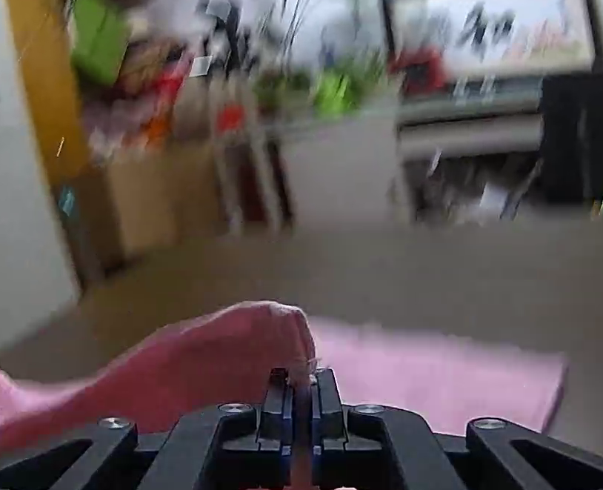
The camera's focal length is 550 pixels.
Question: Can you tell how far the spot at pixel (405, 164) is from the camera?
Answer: 1.72 meters

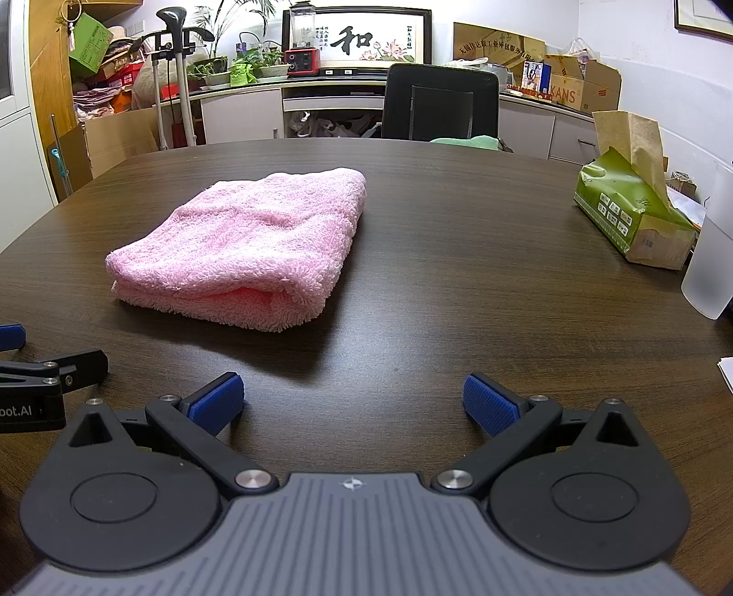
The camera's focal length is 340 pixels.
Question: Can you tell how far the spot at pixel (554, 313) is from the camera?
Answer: 0.20 meters

